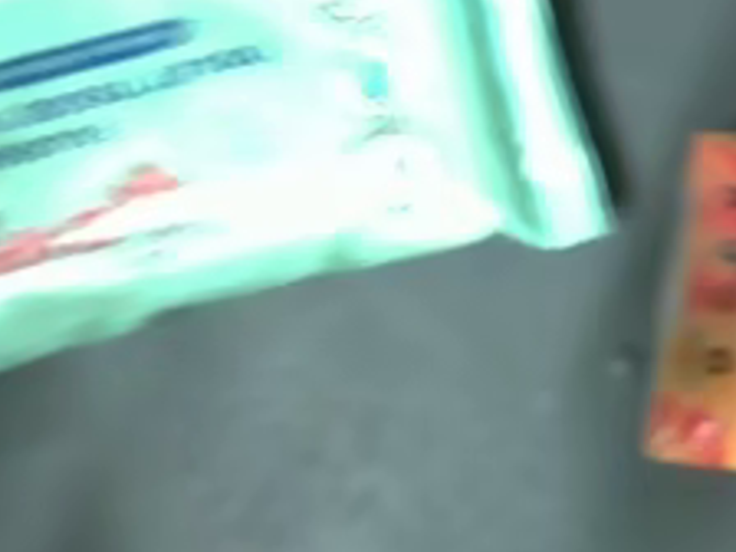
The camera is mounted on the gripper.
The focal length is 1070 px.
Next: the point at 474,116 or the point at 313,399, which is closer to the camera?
point at 474,116
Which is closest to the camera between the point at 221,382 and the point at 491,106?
point at 491,106
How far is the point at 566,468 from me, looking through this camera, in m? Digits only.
0.193
